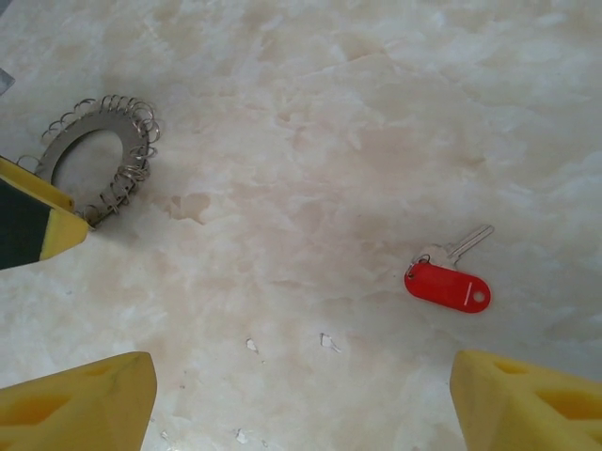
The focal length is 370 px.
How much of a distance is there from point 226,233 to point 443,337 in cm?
16.9

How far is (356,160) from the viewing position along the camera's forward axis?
0.903 ft

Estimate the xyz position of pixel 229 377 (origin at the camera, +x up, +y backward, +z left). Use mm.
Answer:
(-97, -243, 47)

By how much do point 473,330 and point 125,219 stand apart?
11.27 inches

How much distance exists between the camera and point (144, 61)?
0.408 metres

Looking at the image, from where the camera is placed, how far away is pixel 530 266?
212 mm

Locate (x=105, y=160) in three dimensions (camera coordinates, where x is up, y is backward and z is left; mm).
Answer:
(69, -364, 194)

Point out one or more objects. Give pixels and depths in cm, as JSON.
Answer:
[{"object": "key", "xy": [450, 285], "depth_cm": 21.7}]

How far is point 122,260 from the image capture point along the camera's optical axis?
1.012 feet

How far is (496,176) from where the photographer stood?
0.238m

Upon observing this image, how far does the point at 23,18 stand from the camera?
1.794 feet

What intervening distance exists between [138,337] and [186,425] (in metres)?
0.075

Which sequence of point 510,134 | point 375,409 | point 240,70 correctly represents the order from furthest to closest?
1. point 240,70
2. point 510,134
3. point 375,409

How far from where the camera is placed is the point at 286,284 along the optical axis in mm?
255

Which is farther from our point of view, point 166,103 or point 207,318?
point 166,103

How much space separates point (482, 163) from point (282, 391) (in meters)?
0.196

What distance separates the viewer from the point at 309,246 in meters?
0.260

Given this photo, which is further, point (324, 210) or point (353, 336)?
point (324, 210)
